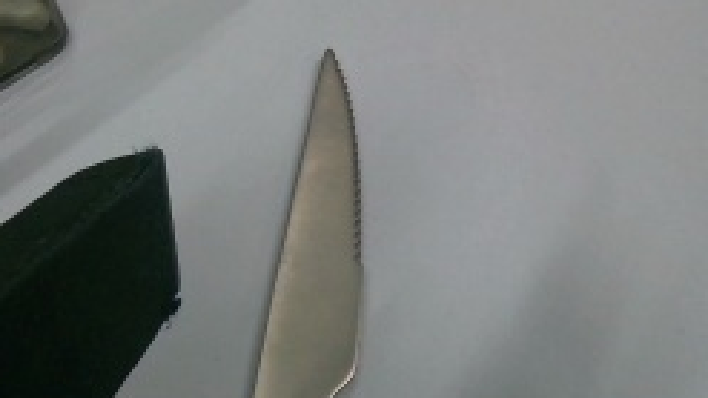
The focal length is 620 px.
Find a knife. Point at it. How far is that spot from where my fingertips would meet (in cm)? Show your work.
Where the fingertips would meet: pixel (474, 173), depth ≈ 11.4 cm
Knife: pixel (319, 261), depth ≈ 14.9 cm
Forward = object depth − fingertip depth = 14.9 − 11.4 = 3.5 cm
Right of the fingertips ≈ -3.4 cm
Down from the fingertips ≈ 2.4 cm
Straight-line distance = √(forward² + right² + down²) = √(3.5² + (-3.4)² + 2.4²) = 5.4 cm
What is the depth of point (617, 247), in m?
0.163
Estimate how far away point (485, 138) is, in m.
0.181
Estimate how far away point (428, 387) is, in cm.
13.5
